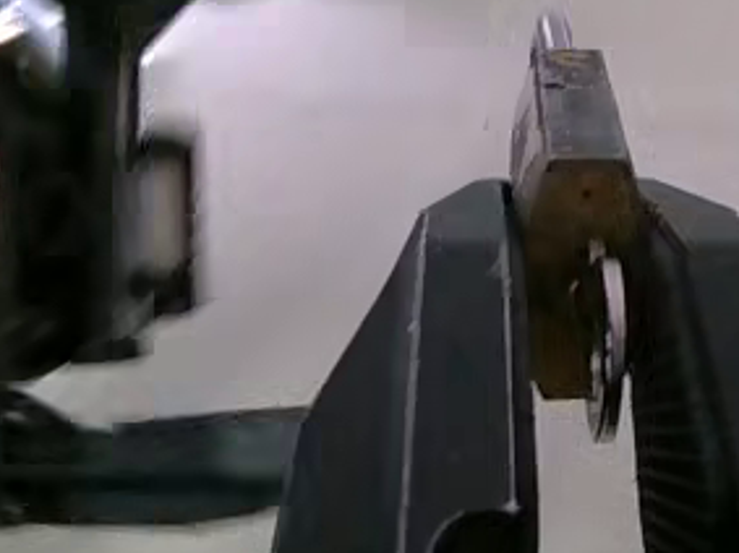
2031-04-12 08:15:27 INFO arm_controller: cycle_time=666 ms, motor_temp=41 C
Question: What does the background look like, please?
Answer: A plain, pale, whitish surface

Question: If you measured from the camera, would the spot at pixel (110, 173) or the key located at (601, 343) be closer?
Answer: key located at (601, 343)

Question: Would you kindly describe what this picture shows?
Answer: Dark gripper jaws hold a worn brass padlock with a key in its keyhole, with blurry dark equipment at the left and a pale, plain background.

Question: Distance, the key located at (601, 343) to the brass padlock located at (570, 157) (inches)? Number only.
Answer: 0.6

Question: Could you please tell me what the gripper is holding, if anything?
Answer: A padlock with a key in it

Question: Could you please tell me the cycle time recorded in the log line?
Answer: 666 ms

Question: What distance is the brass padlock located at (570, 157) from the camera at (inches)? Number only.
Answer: 3.2

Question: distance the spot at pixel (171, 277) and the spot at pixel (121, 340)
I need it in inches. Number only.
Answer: 0.7

